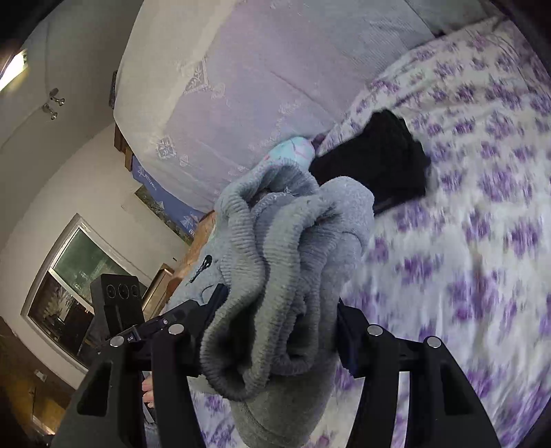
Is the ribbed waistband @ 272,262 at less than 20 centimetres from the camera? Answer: yes
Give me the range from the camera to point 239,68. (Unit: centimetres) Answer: roughly 56 centimetres
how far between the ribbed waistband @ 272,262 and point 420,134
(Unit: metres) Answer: roughly 0.47 metres
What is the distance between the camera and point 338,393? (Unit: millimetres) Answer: roughly 193 millimetres
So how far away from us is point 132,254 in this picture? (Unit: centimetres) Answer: roughly 156 centimetres
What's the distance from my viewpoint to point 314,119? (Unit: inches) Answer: roughly 25 inches
